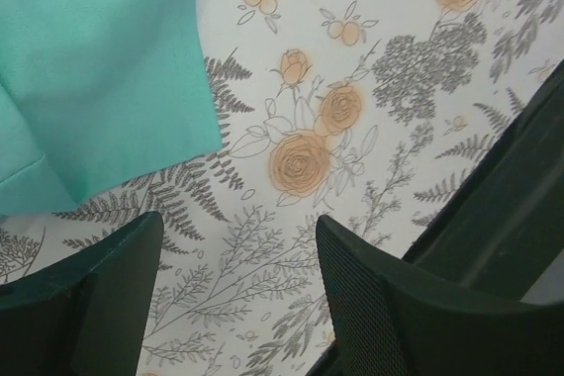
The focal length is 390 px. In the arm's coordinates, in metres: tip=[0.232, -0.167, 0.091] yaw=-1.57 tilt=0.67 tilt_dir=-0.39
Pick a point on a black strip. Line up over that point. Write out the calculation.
Black strip: at (514, 192)
Where the gripper would land: (198, 173)
Gap right in the picture ~ 0.242 m
Gap up in the picture ~ -0.031 m
Picture right, in the arm's axes = (cos(yaw), sin(yaw)) = (cos(-1.57), sin(-1.57)) = (0.001, -1.000)
Picture up, in the arm's axes = (-sin(yaw), cos(yaw)) = (1.000, 0.001)
Move = gap right * picture right + gap up * picture up = 0.242 * (0.001, -1.000) + (-0.031) * (1.000, 0.001) = (-0.031, -0.242) m
Goal = tip + move = (0.232, -0.167) + (-0.031, -0.242) = (0.201, -0.409) m
Length of the move = sqrt((-0.031)**2 + (-0.242)**2) = 0.244 m
Lined up before the move (within 0.02 m)? 0.244 >= 0.02, so no
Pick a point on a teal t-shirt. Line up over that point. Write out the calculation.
Teal t-shirt: at (61, 73)
Where the gripper would land: (198, 173)
Gap right in the picture ~ -0.062 m
Gap up in the picture ~ 0.054 m
Picture right, in the arm's axes = (cos(yaw), sin(yaw)) = (cos(-1.57), sin(-1.57)) = (0.001, -1.000)
Picture up, in the arm's axes = (-sin(yaw), cos(yaw)) = (1.000, 0.001)
Move = gap right * picture right + gap up * picture up = -0.062 * (0.001, -1.000) + 0.054 * (1.000, 0.001) = (0.054, 0.062) m
Goal = tip + move = (0.232, -0.167) + (0.054, 0.062) = (0.286, -0.105) m
Length of the move = sqrt(0.054**2 + 0.062**2) = 0.082 m
Lined up before the move (within 0.02 m)? 0.082 >= 0.02, so no
